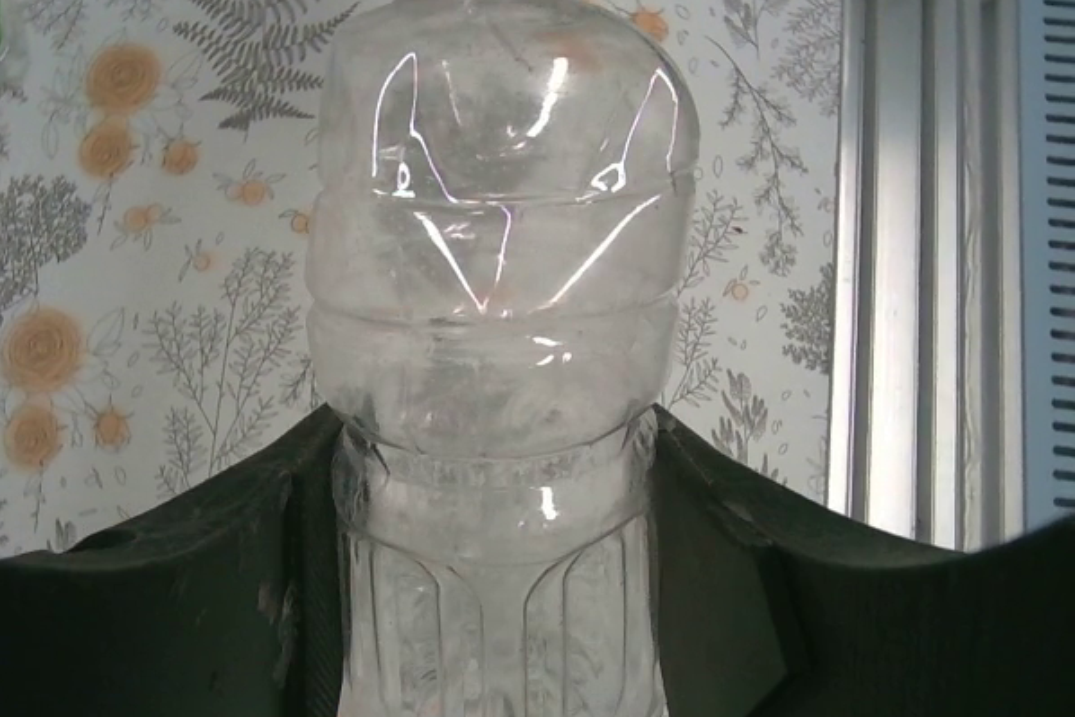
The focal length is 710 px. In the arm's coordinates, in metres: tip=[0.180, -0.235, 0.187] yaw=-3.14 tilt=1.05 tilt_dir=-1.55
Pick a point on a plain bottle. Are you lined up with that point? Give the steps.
Plain bottle: pixel (500, 247)
Where the gripper would land, going straight down: (498, 410)
Offset right in the image ≈ 0.003 m
Offset up in the image ≈ 0.020 m
Image right, in the arm's axes = (cos(yaw), sin(yaw)) = (cos(-3.14), sin(-3.14)) = (-1.000, -0.002)
Image up, in the arm's axes = (-sin(yaw), cos(yaw)) = (0.002, -1.000)
Move = offset right × image right + offset up × image up = 0.003 × (-1.000, -0.002) + 0.020 × (0.002, -1.000) = (-0.003, -0.020) m
New position = tip + move = (0.180, -0.235) + (-0.003, -0.020) = (0.177, -0.255) m
Length of the move = √((-0.003)² + (-0.020)²) = 0.02022 m
Lined up (within 0.02 m)? 0.02022 ≥ 0.02, so no
